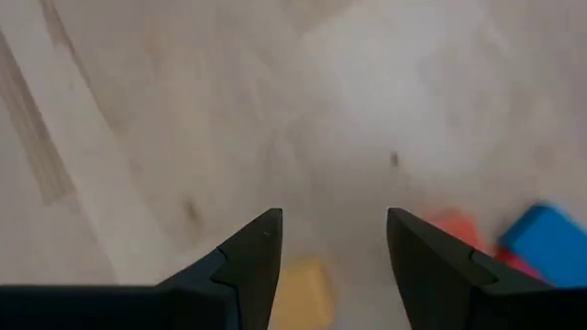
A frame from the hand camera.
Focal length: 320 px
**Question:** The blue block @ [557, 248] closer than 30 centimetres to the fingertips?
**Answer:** Yes

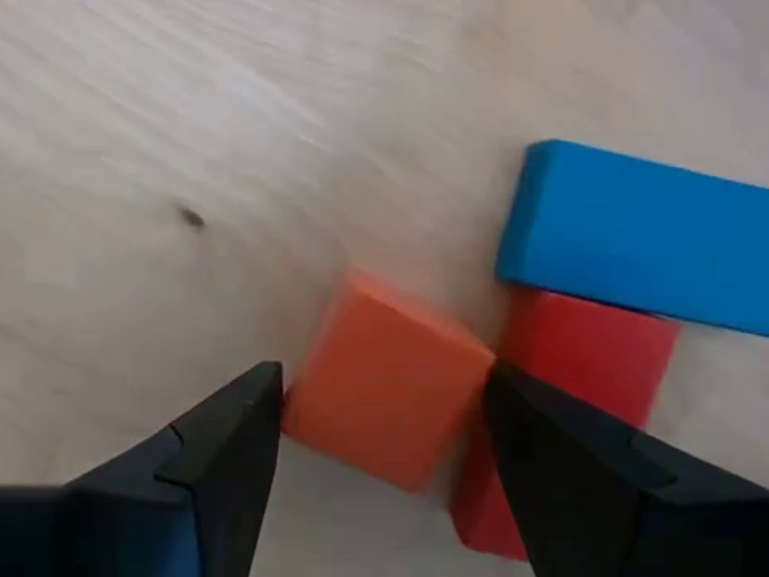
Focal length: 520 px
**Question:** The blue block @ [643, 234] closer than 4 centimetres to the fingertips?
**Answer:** No

